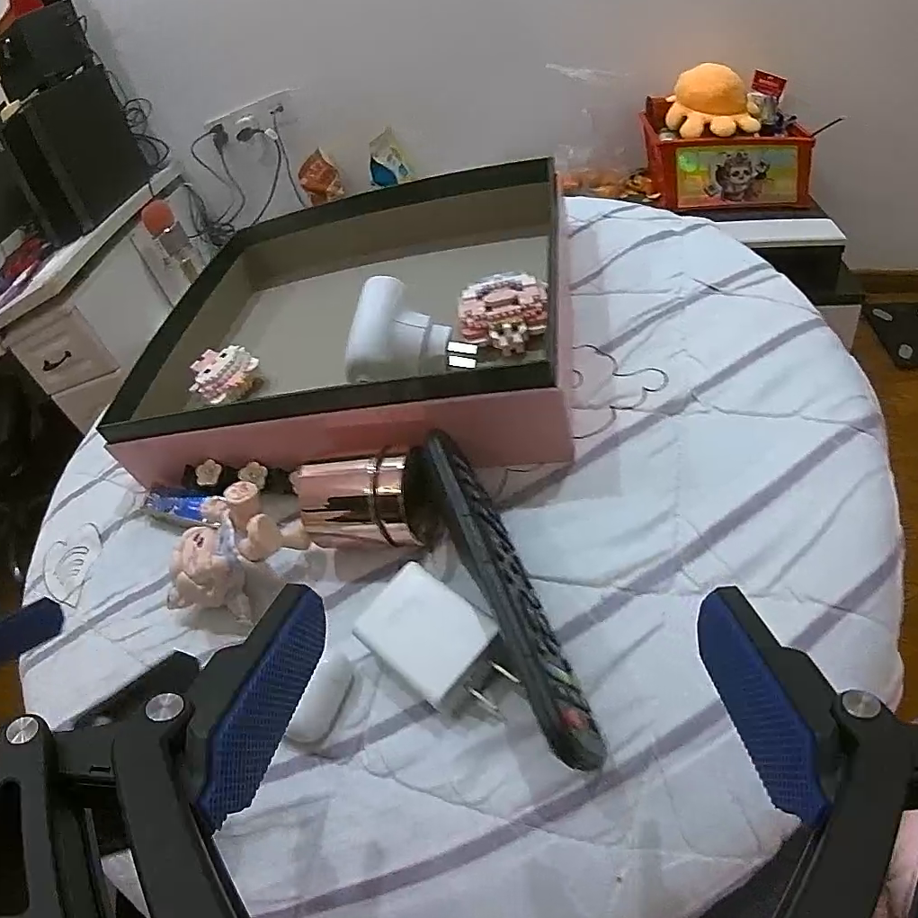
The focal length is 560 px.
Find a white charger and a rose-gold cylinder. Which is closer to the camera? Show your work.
White charger: pixel (426, 633), depth ≈ 19.2 cm
Rose-gold cylinder: pixel (366, 499), depth ≈ 22.1 cm
Comparison: 19.2 < 22.1
Closer: white charger
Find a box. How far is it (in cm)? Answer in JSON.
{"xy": [281, 292], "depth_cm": 42.6}
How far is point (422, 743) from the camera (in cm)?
18.2
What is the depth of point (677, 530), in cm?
21.9
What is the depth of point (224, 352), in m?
0.335
